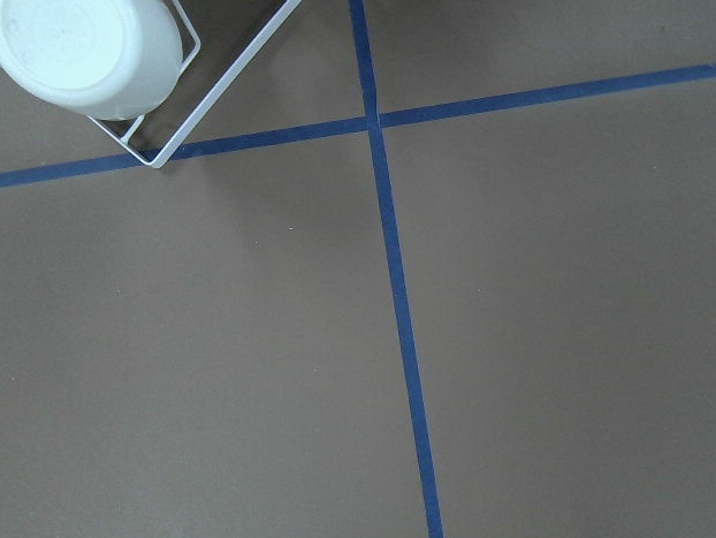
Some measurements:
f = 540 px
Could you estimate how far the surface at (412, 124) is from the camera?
around 36.2 centimeters

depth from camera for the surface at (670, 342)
around 36.4 centimeters

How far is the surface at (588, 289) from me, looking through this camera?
around 36.3 centimeters

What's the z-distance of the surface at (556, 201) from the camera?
around 36.2 centimeters

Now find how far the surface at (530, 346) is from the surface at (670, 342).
around 9.6 centimeters

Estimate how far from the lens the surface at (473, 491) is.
around 36.7 centimeters

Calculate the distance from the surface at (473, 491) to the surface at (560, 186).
around 21.7 centimeters

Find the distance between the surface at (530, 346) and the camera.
around 36.4 centimeters

